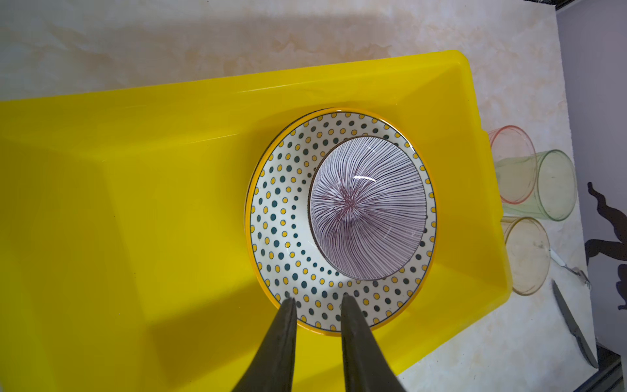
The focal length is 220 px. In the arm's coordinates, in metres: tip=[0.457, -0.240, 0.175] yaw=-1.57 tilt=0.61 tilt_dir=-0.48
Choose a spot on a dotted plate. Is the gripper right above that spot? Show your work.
Dotted plate: pixel (295, 272)
Where the gripper would land: (275, 255)
Error right in the image ≈ 0.020 m
Error up in the image ≈ -0.019 m
Image right, in the arm's axes = (cos(yaw), sin(yaw)) = (cos(-1.57), sin(-1.57)) = (0.001, -1.000)
Image up, in the arm's axes = (-sin(yaw), cos(yaw)) = (1.000, 0.001)
Move = error right × image right + error up × image up = 0.020 × (0.001, -1.000) + (-0.019) × (1.000, 0.001) = (-0.019, -0.020) m
Goal = tip + move = (0.457, -0.240) + (-0.019, -0.020) = (0.438, -0.260) m
Length of the move = √((-0.019)² + (-0.020)²) = 0.028 m
Lined up (within 0.02 m)? 0.028 ≥ 0.02, so no
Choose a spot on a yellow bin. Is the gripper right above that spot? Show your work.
Yellow bin: pixel (134, 300)
Where the gripper would land: (275, 255)
Error right in the image ≈ -0.124 m
Error up in the image ≈ -0.037 m
Image right, in the arm's axes = (cos(yaw), sin(yaw)) = (cos(-1.57), sin(-1.57)) = (0.001, -1.000)
Image up, in the arm's axes = (-sin(yaw), cos(yaw)) = (1.000, 0.001)
Move = error right × image right + error up × image up = -0.124 × (0.001, -1.000) + (-0.037) × (1.000, 0.001) = (-0.037, 0.124) m
Goal = tip + move = (0.457, -0.240) + (-0.037, 0.124) = (0.420, -0.116) m
Length of the move = √((-0.037)² + 0.124²) = 0.129 m
Lined up (within 0.02 m)? 0.129 ≥ 0.02, so no
